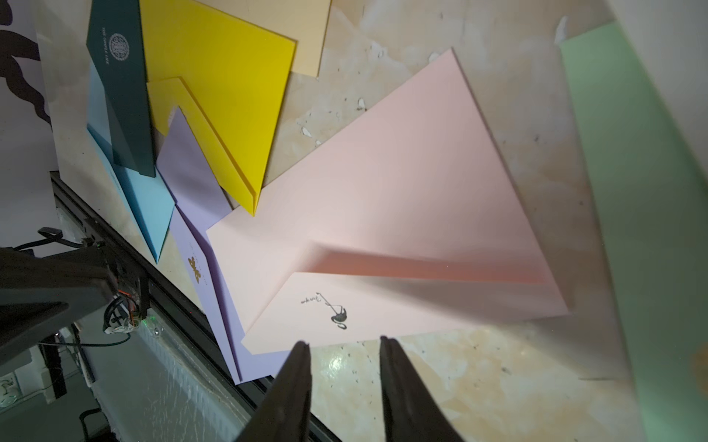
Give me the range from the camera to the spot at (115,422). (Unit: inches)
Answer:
22.4
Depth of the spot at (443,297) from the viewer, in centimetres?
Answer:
12.5
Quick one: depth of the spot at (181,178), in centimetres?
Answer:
23.7
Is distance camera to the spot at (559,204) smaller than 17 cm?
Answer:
Yes.
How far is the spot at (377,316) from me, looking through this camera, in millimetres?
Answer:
147
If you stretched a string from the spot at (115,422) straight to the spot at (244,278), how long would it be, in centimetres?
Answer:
69.3
